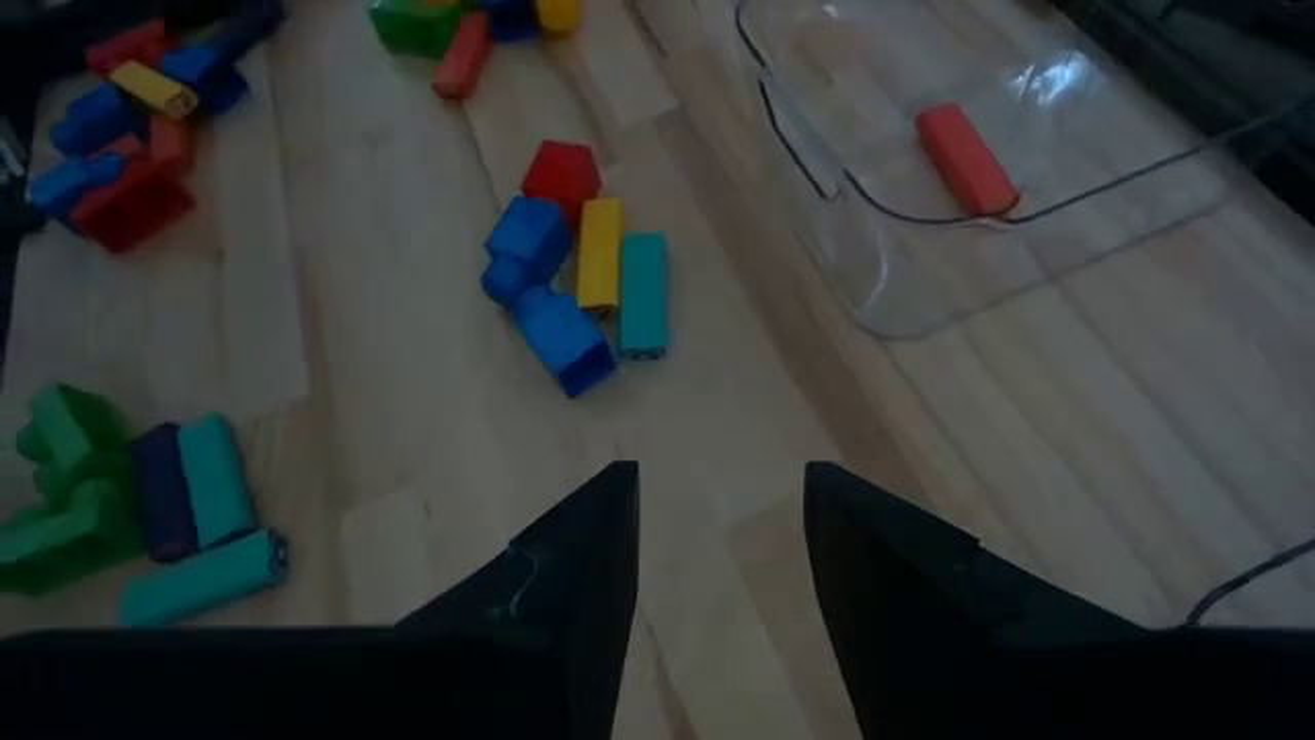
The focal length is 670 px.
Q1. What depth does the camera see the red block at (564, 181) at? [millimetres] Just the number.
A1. 385

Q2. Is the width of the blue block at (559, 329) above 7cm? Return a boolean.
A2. false

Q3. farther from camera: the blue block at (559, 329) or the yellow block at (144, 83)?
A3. yellow block

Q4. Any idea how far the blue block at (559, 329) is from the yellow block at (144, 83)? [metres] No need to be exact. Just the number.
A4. 0.42

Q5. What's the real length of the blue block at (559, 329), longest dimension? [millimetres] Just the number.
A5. 61

